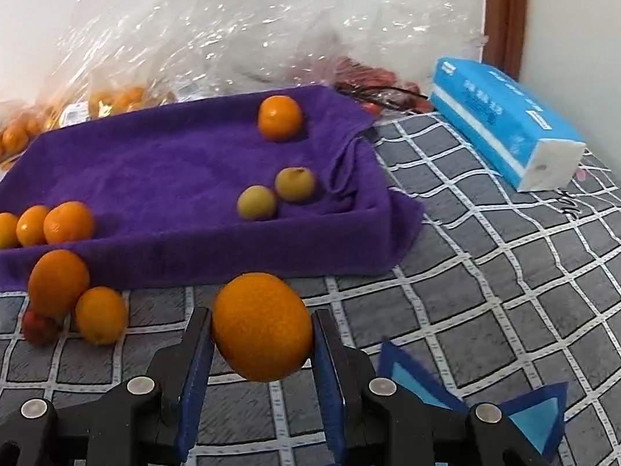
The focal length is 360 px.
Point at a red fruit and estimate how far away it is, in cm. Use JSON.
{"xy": [40, 329], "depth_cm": 18.1}
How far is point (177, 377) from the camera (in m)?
0.080
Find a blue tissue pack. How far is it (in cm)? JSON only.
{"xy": [527, 142], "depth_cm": 21.3}
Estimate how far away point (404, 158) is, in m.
0.290
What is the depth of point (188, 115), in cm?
35.0
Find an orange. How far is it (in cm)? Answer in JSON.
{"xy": [262, 331], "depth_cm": 10.1}
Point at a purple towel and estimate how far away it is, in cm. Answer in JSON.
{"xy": [162, 176], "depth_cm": 30.4}
